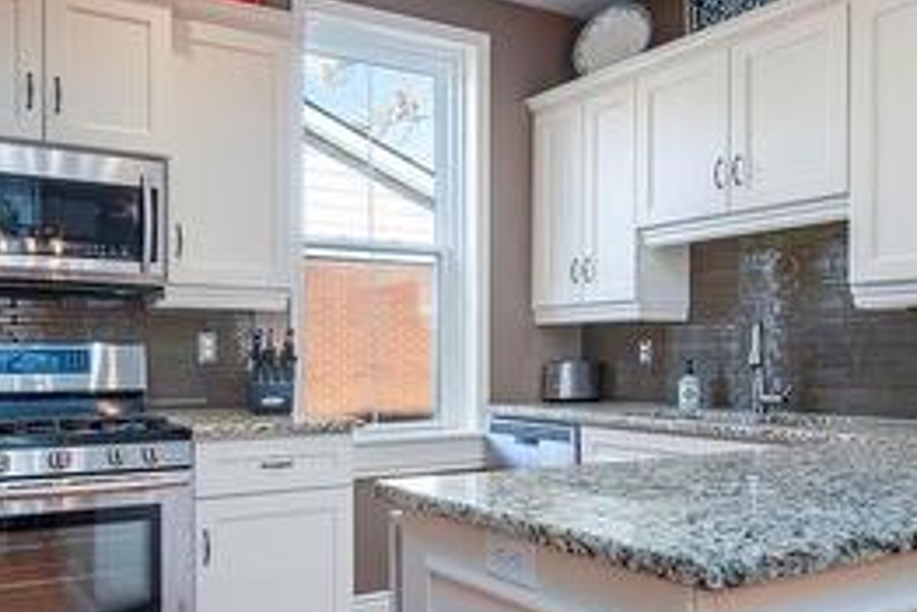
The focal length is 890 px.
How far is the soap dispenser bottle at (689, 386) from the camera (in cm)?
363.3
